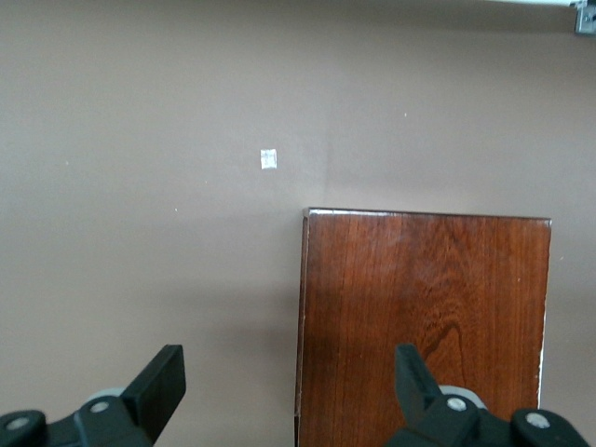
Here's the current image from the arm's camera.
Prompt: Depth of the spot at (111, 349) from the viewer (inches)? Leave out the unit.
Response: 22.7

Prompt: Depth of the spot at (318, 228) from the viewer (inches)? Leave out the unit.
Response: 14.4

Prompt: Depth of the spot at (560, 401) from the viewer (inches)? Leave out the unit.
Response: 23.8

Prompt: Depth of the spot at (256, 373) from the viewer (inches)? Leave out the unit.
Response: 23.0

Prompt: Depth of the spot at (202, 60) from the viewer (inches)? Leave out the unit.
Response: 22.1

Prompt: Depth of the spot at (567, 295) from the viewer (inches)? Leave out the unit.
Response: 23.5

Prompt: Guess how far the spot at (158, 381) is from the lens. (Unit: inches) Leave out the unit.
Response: 5.0

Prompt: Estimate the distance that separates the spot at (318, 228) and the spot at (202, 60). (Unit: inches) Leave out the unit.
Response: 14.6

